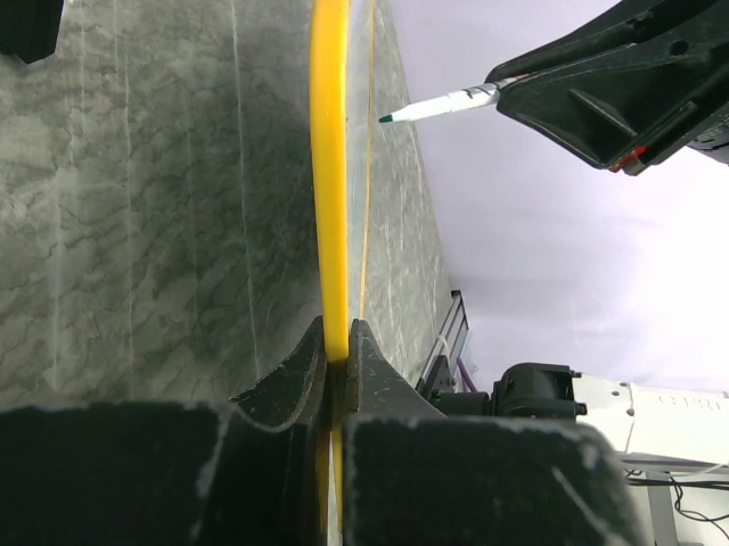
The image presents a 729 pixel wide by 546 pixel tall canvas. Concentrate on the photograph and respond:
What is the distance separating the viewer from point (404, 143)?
1.871 feet

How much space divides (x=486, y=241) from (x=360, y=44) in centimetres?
36.0

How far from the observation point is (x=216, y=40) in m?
0.247

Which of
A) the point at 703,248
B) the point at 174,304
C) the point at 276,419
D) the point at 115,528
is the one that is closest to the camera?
the point at 115,528

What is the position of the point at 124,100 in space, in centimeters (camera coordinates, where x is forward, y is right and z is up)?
(18.5, -10.0, 7.4)

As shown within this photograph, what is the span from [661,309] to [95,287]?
2.463ft

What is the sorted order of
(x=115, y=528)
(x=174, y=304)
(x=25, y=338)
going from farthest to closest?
(x=174, y=304) > (x=25, y=338) > (x=115, y=528)

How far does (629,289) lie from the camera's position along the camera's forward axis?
67.0 cm

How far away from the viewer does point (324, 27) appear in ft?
0.230

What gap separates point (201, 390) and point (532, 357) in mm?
669

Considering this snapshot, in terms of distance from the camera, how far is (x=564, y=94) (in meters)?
0.216

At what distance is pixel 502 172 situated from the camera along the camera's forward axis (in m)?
0.655

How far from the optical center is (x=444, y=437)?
0.033m

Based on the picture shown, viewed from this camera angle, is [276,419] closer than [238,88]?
Yes

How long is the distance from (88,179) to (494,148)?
1.915 feet

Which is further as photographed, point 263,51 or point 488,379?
point 488,379

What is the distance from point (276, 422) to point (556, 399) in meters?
0.411

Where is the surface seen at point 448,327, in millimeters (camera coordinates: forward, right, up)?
(640, 122, -73)

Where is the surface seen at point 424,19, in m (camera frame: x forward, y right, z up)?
(0.630, 0.087, 0.365)

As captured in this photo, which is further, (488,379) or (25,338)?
(488,379)

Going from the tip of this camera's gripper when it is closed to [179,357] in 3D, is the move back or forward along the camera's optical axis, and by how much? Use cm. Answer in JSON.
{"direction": "forward", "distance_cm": 4.6}

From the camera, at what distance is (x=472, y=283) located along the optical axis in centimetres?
73.4

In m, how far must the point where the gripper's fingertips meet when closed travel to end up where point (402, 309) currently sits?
0.330

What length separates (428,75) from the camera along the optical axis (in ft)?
2.135

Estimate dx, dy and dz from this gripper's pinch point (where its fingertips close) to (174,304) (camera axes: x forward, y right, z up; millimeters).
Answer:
(48, -77, 5)

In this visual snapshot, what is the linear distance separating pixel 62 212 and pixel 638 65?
0.248 meters

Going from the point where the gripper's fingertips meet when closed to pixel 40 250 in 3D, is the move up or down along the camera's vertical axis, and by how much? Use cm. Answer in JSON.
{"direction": "up", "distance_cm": 2.6}
